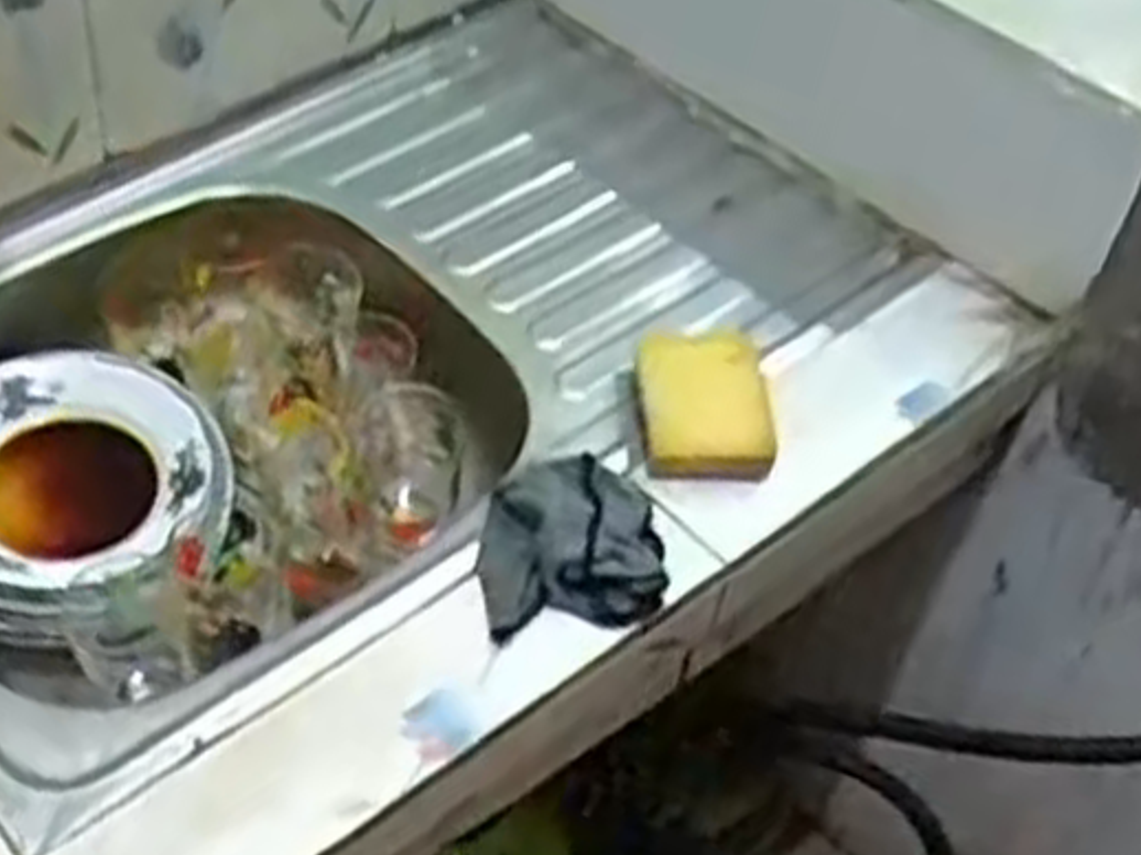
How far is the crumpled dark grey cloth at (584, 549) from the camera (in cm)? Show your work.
Edge pixels: (478, 549), (664, 549)
True size ≈ 10.2 cm
Size in the image = 664 − 478 = 186 px
Focal length ≈ 1620 px
Distance = focal length × true size ÷ size in the image = 1620 × 10.2 ÷ 186 = 88.8 cm
